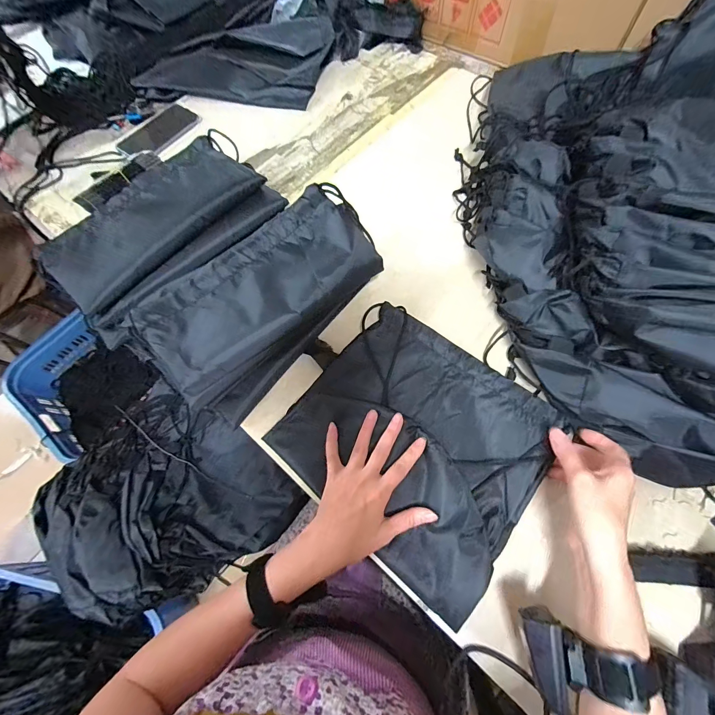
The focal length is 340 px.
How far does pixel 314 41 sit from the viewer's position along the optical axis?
0.690 meters

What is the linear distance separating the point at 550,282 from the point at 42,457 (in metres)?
1.511

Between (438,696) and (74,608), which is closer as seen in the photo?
(438,696)

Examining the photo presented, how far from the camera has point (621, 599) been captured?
0.277 m

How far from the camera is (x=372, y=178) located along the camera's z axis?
1.907ft

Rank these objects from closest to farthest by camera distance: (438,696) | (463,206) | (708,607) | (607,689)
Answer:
1. (607,689)
2. (708,607)
3. (438,696)
4. (463,206)

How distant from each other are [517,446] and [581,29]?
2.356ft

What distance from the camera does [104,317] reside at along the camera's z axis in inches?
16.07

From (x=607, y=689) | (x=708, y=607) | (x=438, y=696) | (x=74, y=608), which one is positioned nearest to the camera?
(x=607, y=689)

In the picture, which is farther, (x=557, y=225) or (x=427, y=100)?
(x=427, y=100)

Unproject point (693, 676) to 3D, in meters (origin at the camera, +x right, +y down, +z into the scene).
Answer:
(0.307, 0.292, 0.310)

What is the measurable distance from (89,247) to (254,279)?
0.208m

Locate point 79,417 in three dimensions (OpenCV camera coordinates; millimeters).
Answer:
(-813, 175, 992)

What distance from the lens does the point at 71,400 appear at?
3.410ft

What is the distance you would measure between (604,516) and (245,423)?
0.387m

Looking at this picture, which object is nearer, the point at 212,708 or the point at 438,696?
the point at 212,708

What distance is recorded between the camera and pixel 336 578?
48.0 cm

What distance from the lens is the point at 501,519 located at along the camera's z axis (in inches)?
14.82

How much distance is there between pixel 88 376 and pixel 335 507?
1.070 metres

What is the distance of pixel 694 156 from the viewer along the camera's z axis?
14.04 inches

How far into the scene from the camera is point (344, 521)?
1.123ft

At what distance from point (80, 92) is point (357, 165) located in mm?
582

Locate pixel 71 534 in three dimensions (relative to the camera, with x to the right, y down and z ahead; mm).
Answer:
(-551, 341, 653)
